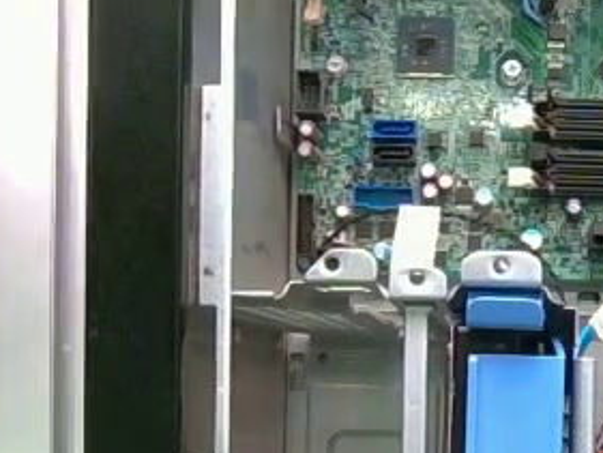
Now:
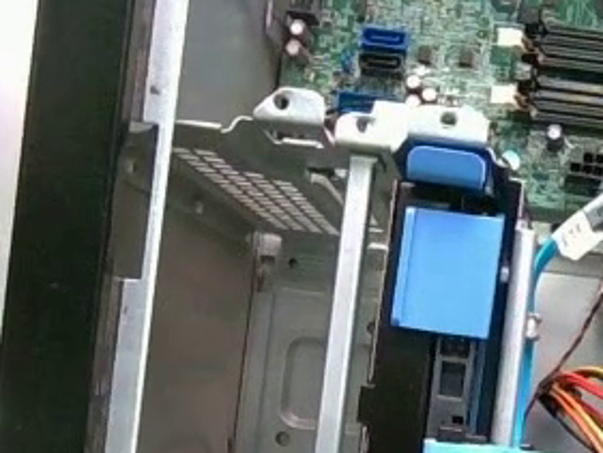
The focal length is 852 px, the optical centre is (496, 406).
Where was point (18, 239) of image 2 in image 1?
[91, 439]
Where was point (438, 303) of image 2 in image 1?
[509, 448]
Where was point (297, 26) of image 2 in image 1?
[306, 127]
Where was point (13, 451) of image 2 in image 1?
out of view
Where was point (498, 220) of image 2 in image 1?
[559, 357]
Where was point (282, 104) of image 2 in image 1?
[333, 264]
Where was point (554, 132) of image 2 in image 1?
[574, 205]
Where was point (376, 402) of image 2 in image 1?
out of view
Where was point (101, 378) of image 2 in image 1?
out of view
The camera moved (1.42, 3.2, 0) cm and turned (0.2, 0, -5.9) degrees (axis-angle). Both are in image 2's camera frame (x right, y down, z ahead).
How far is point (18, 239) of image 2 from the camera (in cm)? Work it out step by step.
Same point in image 1: (91, 439)
Lens distortion: small
With the camera's turn undone = (91, 439) rotated by (-0.2, 0, 5.9) degrees = (90, 400)
Parallax in y = 400 - 239 = 161 px
Pixels from centre = 400 - 406 = -6 px
Depth = (focal length * move down - pixels from centre * move ahead) / parallax = (852 * 3.2 - (-6) * 0) / 161 = (2726.4 - 0) / 161 = 2726.4 / 161 = 16.9 cm
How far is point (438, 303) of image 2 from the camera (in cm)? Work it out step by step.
Same point in image 1: (509, 448)
Lens distortion: small
With the camera's turn undone = (509, 448) rotated by (-0.2, 0, 5.9) degrees = (504, 452)
Parallax in y = 452 - 303 = 149 px
Pixels from centre = 452 - 406 = 46 px
Depth = (focal length * move down - pixels from centre * move ahead) / parallax = (852 * 3.2 - 46 * 0) / 149 = (2726.4 - 0) / 149 = 2726.4 / 149 = 18.3 cm
